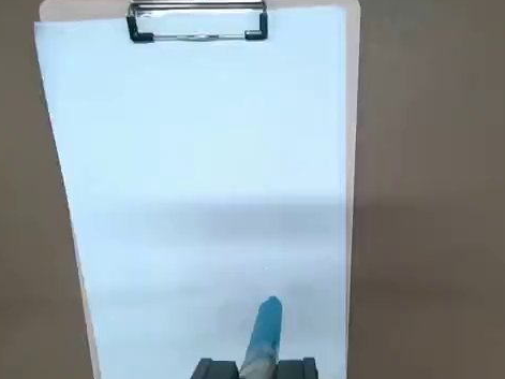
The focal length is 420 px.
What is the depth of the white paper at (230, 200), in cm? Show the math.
True span ≈ 21.5 cm
Endpoints: (70, 207), (346, 195)
Span in the image = sqrt((346 - 70)^2 + (207 - 195)^2) = 276 px
Distance from the camera = focal length * true span / span in the image = 420 * 21.5 / 276 = 32.7 cm
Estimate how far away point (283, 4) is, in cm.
28.2
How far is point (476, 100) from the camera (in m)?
0.302
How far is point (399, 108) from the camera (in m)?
0.303
